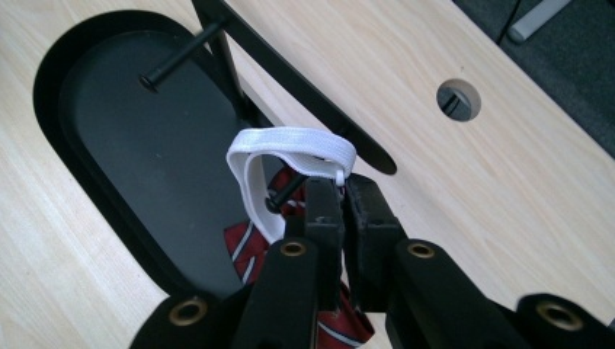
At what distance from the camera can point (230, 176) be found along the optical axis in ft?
0.967

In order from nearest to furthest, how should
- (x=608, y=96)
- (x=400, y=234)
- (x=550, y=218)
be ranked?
1. (x=400, y=234)
2. (x=550, y=218)
3. (x=608, y=96)

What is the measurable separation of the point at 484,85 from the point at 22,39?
18.65 inches

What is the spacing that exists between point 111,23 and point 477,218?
0.399 metres

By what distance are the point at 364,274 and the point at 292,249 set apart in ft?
0.062

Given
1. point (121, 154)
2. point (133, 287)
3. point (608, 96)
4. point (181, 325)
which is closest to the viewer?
point (181, 325)

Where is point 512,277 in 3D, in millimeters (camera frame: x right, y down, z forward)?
(196, 98, 300)

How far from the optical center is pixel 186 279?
274 millimetres

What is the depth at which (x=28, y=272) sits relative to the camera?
265 millimetres

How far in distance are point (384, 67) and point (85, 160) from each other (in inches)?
12.05

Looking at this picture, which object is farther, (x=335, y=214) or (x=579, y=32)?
(x=579, y=32)

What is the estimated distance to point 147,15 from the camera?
299mm

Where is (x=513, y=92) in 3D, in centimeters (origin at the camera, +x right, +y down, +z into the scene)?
(22.4, -8.9, 34.2)

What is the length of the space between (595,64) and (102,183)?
5.309 ft

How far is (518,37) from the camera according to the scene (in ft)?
3.711

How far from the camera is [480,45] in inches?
13.76

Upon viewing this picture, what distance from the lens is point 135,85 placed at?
30.4 centimetres

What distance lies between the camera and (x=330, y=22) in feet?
1.113

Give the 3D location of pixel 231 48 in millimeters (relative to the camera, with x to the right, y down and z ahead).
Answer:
(-78, -129, 324)

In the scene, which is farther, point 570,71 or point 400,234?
point 570,71

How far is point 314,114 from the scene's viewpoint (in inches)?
4.37

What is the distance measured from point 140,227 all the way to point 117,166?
61 mm
